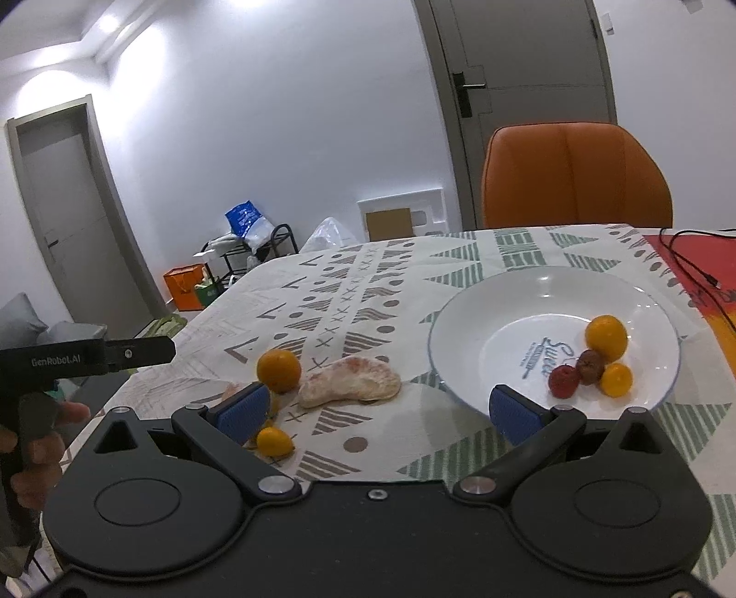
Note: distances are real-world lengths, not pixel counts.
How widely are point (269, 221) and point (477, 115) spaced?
4.443 ft

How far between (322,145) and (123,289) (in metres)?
1.95

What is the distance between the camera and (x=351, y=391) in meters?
0.28

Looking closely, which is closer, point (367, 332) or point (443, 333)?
point (443, 333)

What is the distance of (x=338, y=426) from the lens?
258 mm

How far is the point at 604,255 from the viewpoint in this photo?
378 millimetres

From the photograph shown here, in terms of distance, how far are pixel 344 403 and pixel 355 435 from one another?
0.04m

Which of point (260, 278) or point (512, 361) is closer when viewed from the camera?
point (512, 361)

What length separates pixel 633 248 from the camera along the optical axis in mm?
360

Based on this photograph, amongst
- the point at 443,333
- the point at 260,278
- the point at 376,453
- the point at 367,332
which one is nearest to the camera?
the point at 376,453

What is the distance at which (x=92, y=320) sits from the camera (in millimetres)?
1883

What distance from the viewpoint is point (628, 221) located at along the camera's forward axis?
620mm

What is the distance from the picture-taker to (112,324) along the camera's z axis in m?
2.06

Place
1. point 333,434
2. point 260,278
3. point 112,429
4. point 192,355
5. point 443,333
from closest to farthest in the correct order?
point 112,429 < point 333,434 < point 443,333 < point 192,355 < point 260,278

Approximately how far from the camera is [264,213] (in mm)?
1999

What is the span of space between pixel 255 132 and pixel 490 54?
52.95 inches

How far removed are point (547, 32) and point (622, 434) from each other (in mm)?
1812

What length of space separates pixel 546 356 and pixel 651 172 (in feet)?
2.12

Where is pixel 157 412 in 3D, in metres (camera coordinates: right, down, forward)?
(-0.248, 0.122, 0.313)

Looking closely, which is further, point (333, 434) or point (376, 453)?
point (333, 434)

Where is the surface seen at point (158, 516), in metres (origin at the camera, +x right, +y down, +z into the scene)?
(-0.037, 0.036, 0.040)

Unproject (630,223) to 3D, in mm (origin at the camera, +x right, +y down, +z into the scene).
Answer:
(579, -185, 615)

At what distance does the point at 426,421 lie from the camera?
240mm
